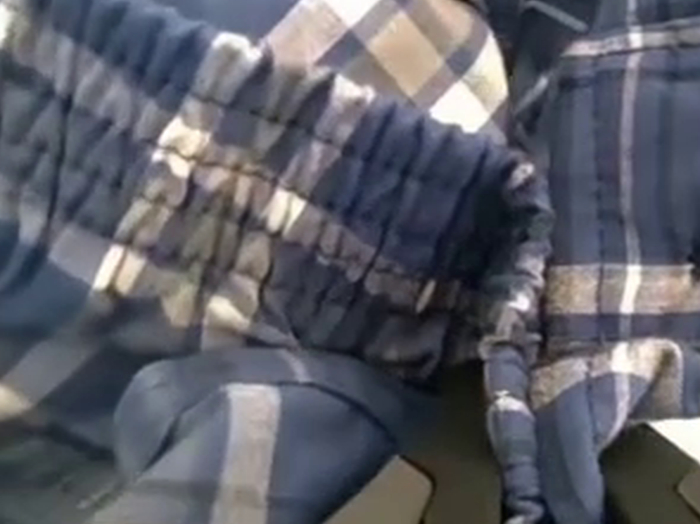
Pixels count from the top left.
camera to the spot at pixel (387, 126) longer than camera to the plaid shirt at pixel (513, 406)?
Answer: Yes
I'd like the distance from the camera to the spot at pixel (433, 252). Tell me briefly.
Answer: Roughly 10cm from the viewpoint.
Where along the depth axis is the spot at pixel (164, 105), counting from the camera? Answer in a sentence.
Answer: It's roughly 10cm from the lens.
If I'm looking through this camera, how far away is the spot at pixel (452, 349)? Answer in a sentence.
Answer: The camera is 11cm from the spot at pixel (452, 349).
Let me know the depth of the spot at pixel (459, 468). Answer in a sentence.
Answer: The depth is 7cm.
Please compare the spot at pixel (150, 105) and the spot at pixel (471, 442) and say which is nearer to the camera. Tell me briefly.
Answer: Closer: the spot at pixel (471, 442)
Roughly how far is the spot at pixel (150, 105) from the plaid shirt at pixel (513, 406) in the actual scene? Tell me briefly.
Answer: ~6cm
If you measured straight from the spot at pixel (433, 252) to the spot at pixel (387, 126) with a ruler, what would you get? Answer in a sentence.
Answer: That's roughly 2cm.
